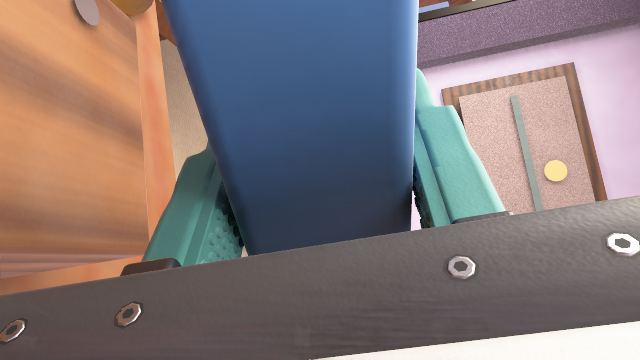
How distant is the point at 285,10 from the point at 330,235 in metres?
0.055

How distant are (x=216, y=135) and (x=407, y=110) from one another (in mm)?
39

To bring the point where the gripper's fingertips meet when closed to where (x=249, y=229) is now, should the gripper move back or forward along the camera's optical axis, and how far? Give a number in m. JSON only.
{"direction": "back", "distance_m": 0.045}

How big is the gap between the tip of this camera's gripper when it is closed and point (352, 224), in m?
0.059

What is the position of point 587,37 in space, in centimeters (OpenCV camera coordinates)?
(157.9, -84.1, 251.9)

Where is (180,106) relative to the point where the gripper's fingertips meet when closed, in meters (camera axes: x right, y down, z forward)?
(-0.701, -0.345, 1.992)

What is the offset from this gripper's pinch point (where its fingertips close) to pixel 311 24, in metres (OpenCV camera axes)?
(-0.002, -0.002, -0.078)

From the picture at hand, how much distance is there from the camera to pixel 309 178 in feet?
0.309

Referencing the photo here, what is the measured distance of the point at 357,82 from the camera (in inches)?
3.12

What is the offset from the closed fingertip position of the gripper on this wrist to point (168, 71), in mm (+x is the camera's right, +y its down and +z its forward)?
(-739, -505, 1930)

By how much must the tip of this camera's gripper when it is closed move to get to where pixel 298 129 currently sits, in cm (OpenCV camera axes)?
(-0.5, 1.4, -6.5)

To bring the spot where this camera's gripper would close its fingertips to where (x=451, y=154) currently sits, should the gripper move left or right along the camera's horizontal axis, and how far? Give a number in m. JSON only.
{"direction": "right", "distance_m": 0.030}

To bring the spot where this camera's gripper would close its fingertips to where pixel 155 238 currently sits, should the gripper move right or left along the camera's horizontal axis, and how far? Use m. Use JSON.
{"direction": "left", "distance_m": 0.039}

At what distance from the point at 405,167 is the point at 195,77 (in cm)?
4.7

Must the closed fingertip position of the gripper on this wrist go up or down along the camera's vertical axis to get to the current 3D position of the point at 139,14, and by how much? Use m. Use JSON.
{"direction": "up", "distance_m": 0.141}

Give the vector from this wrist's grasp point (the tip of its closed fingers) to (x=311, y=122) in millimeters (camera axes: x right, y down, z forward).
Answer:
(-2, 13, -66)

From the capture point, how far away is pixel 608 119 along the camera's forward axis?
2.455 metres

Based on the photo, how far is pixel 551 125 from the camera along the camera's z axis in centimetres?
244.1

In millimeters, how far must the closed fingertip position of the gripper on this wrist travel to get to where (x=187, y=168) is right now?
53

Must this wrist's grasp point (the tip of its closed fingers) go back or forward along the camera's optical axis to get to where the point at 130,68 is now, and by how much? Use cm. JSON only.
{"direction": "forward", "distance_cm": 7.1}
